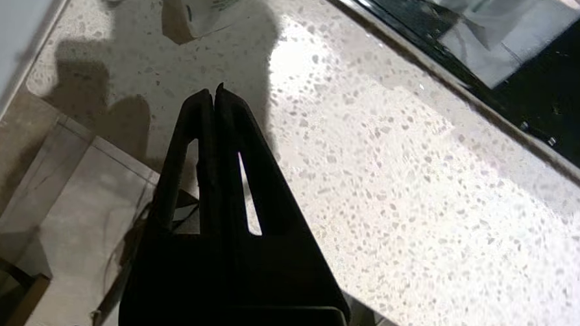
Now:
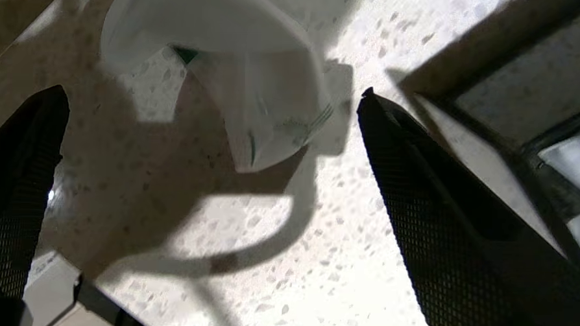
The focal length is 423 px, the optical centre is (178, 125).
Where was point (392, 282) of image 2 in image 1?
[347, 118]
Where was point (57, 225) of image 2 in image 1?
[111, 123]
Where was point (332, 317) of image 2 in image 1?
[313, 155]
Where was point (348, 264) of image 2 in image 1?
[309, 110]
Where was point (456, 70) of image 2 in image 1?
out of view
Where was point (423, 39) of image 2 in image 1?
out of view
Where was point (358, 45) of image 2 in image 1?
out of view
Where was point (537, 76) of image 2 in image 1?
out of view
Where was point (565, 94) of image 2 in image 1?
out of view
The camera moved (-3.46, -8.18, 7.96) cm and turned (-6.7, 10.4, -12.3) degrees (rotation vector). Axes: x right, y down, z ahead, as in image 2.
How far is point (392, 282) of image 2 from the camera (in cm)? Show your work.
Match in image 1: (347, 118)
Lens distortion: small
Corrected for the turn = (347, 118) rotated by (6.7, -10.4, 12.3) degrees = (267, 97)
Shift in y = 97 − 282 = -185 px
Pixels from centre = 97 − 125 = -28 px
Depth = (focal length × move down − pixels from centre × move ahead) / shift = (423 × (-8.18) − (-28) × 7.96) / (-185) = (-3460.14 − (-222.88)) / (-185) = -3237.26 / (-185) = 17.5 cm
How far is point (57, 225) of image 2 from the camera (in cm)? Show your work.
Match in image 1: (111, 123)
Lens distortion: small
Corrected for the turn = (111, 123) rotated by (6.7, -10.4, 12.3) degrees = (36, 49)
Shift in y = 49 − 225 = -176 px
Pixels from centre = 49 − 125 = -76 px
Depth = (focal length × move down − pixels from centre × move ahead) / shift = (423 × (-8.18) − (-76) × 7.96) / (-176) = (-3460.14 − (-604.96)) / (-176) = -2855.18 / (-176) = 16.2 cm
